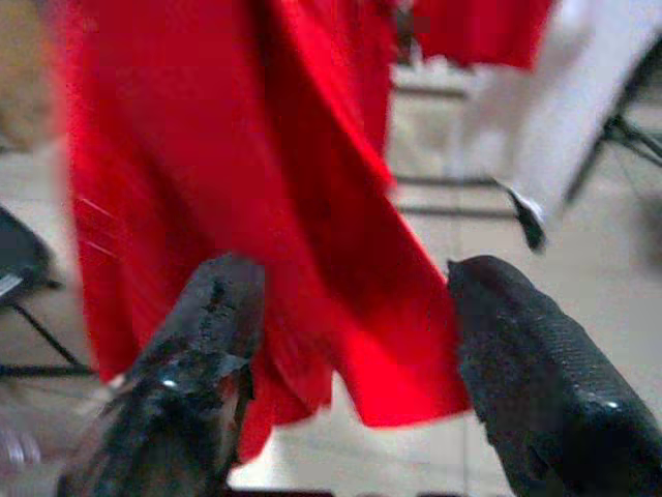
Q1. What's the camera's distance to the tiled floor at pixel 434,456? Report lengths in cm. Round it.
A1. 74 centimeters.

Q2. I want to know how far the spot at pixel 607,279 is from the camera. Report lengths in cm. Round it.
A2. Approximately 92 centimeters.

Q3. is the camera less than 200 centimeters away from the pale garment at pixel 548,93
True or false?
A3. true

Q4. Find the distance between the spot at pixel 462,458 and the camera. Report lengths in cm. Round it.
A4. It's roughly 73 centimeters from the lens.

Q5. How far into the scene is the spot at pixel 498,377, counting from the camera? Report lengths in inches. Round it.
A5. Somewhere near 3 inches.

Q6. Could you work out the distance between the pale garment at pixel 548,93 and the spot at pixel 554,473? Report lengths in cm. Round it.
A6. About 102 centimeters, straight-line.

